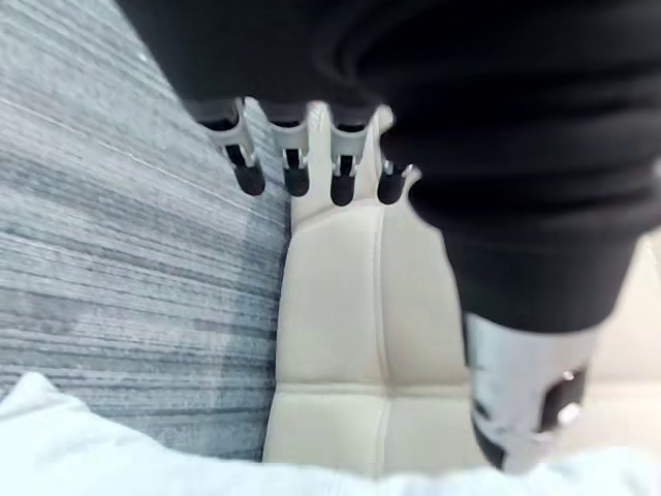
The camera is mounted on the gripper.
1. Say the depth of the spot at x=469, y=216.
Roughly 56 millimetres
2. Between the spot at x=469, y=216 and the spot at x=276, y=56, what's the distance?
Roughly 51 millimetres
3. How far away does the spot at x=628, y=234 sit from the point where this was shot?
Roughly 50 millimetres
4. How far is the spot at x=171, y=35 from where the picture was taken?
Roughly 64 millimetres
